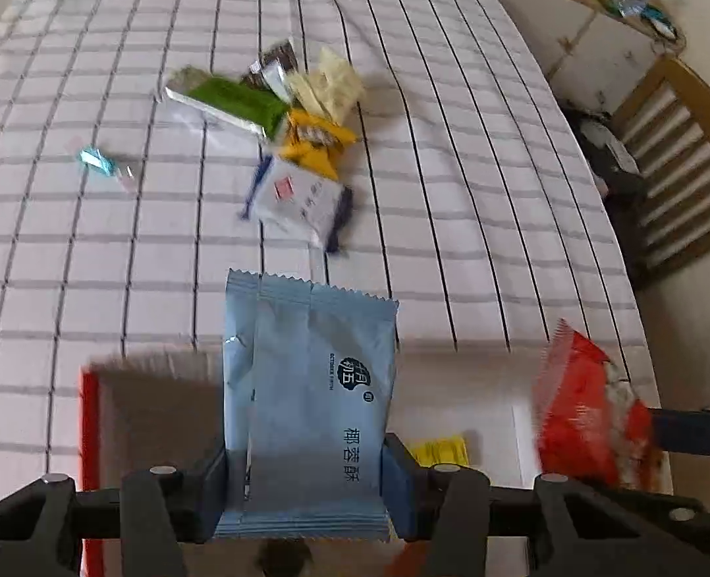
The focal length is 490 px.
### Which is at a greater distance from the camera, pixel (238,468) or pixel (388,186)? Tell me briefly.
Between pixel (238,468) and pixel (388,186), the object deeper in the scene is pixel (388,186).

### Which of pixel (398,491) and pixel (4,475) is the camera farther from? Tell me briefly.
Of pixel (398,491) and pixel (4,475), the more remote from the camera is pixel (4,475).

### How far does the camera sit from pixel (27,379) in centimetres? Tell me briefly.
The distance from the camera to pixel (27,379) is 26.1 cm.

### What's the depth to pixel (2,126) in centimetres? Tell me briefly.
Pixel (2,126) is at a depth of 33.4 cm.

